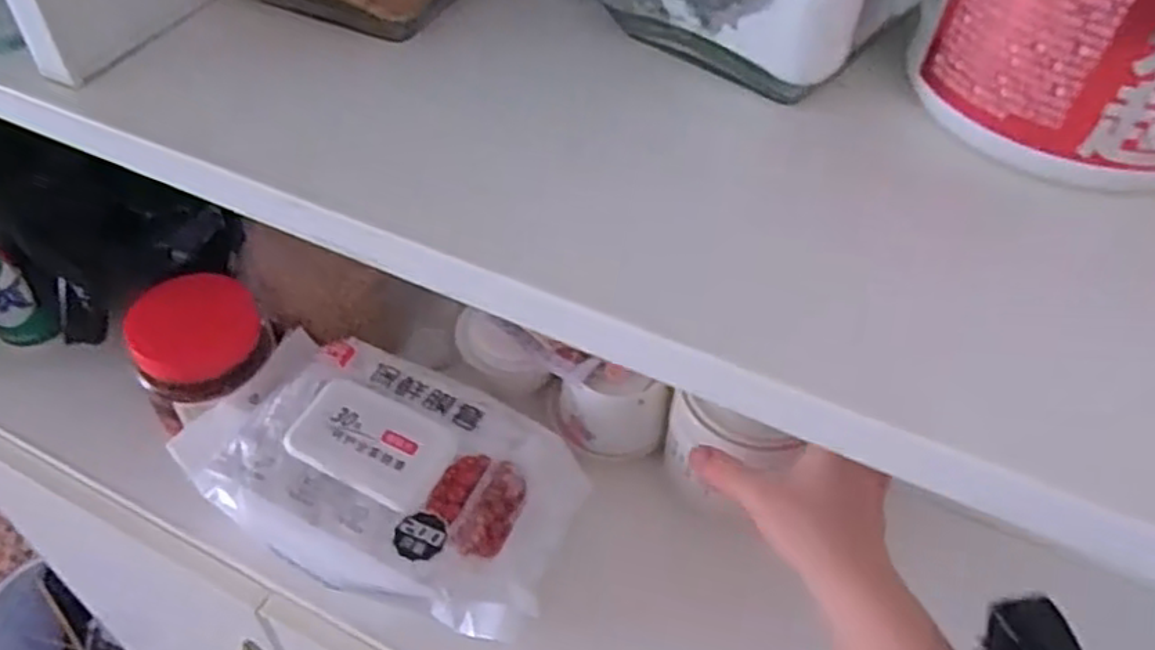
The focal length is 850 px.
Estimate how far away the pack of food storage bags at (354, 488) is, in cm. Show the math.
Edge pixels: (169, 444), (537, 608)
Actual size ≈ 29.0 cm
Size in the image = sqrt((537 - 169)^2 + (608 - 444)^2) = 403 px
Distance = focal length * actual size / size in the image = 850 * 29.0 / 403 = 61.2 cm
